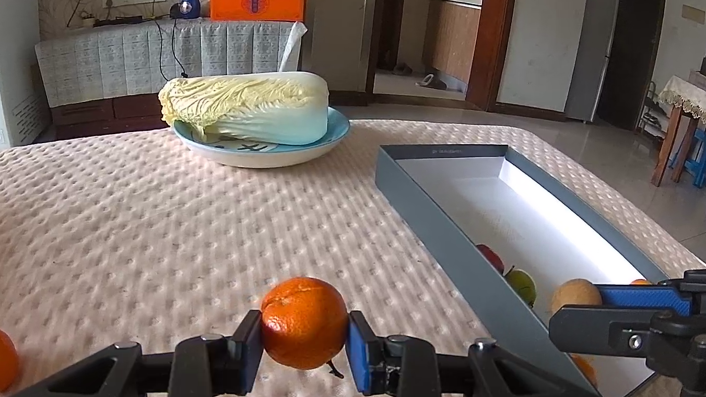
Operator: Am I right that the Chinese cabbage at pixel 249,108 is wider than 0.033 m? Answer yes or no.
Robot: Yes.
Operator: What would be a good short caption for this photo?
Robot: Sorting produce on a quilted surface
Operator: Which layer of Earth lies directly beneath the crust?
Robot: The mantle lies directly beneath the crust.
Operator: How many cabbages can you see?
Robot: There is one cabbage.
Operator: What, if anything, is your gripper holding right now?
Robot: My gripper is holding a small orange citrus fruit.
